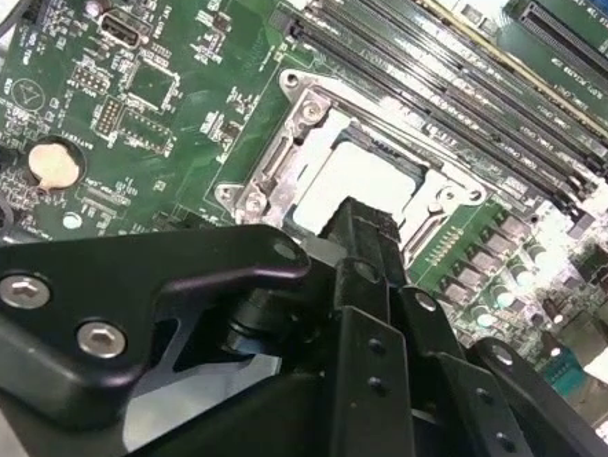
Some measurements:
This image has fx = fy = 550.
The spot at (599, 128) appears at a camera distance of 23 cm.
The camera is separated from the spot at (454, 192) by 24 cm.
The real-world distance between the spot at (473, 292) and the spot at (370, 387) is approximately 20 cm.
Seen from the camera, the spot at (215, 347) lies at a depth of 11 cm.
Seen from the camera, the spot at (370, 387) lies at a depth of 8 cm.
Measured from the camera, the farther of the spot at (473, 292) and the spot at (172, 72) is the spot at (473, 292).
